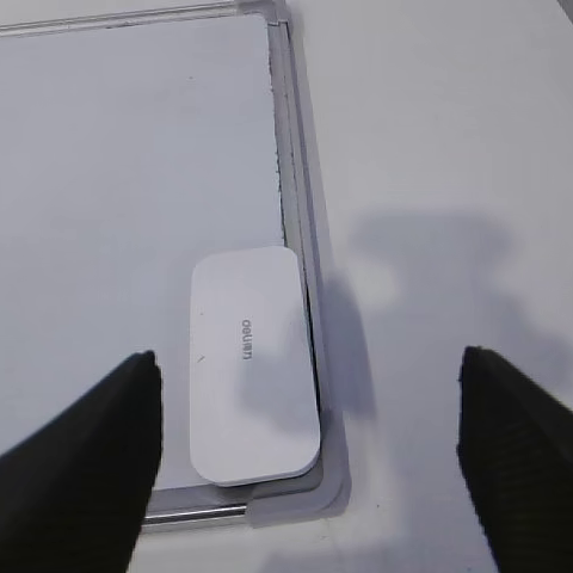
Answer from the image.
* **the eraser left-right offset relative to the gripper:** 25 mm to the left
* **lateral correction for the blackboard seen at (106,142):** left
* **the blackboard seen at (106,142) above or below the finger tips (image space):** above
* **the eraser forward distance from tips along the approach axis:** 146 mm
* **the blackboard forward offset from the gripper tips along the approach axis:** 348 mm
